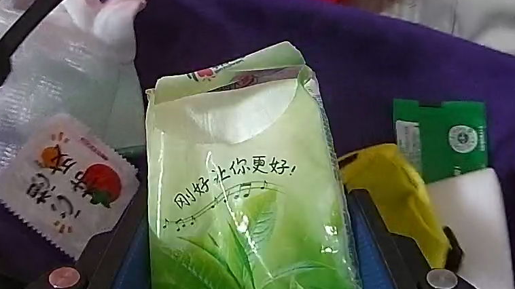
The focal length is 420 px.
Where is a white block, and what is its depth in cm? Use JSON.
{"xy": [482, 225], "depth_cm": 13.9}
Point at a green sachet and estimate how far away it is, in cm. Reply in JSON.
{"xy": [442, 137], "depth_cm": 21.0}
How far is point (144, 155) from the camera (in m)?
0.23
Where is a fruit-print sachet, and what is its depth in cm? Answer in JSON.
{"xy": [67, 179], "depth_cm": 20.0}
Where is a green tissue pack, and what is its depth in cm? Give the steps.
Pixel: (250, 193)
Opposite edges: (148, 221), (341, 185)
Size in the image = √((341 - 148)² + (221 - 185)²) = 196 px
Real size ≈ 5.0 cm
Depth = focal length · real size / size in the image = 420 · 5.0 / 196 = 10.7 cm
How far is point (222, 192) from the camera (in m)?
0.10
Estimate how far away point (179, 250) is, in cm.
9.5
